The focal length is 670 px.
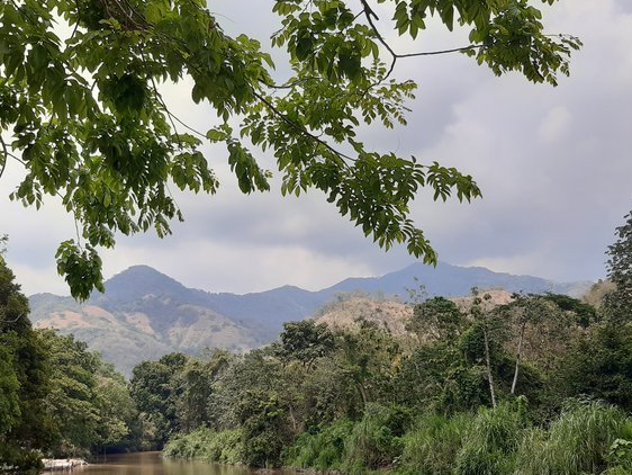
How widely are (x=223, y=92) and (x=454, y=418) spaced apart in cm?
1688

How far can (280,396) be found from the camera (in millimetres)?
27825

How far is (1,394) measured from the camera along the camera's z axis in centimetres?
1071

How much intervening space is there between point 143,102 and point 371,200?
1069 millimetres

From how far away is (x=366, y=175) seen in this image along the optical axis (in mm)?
2811

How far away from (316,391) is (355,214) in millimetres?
24622

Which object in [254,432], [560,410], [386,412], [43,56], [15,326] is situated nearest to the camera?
[43,56]

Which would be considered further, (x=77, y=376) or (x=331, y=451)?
(x=77, y=376)

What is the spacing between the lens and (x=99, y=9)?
7.80 ft

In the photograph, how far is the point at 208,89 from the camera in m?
2.20

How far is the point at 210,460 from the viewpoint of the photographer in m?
35.3

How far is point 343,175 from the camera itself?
9.42ft

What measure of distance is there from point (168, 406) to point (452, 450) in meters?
37.3

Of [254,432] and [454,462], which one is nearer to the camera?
[454,462]

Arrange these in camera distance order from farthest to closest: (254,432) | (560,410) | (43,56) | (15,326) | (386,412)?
(254,432) > (386,412) > (560,410) > (15,326) > (43,56)

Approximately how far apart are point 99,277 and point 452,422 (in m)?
15.7

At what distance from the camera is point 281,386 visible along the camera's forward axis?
93.7 feet

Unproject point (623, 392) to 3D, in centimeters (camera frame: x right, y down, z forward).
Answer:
(724, 365, 1571)

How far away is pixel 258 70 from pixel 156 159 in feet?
1.78

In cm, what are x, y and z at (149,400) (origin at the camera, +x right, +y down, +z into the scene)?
(-1296, 1261, 5075)

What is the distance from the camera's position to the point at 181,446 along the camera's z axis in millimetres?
41461

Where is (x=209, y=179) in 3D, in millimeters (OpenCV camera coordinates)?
(-511, -275, 3209)

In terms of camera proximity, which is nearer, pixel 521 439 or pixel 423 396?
pixel 521 439
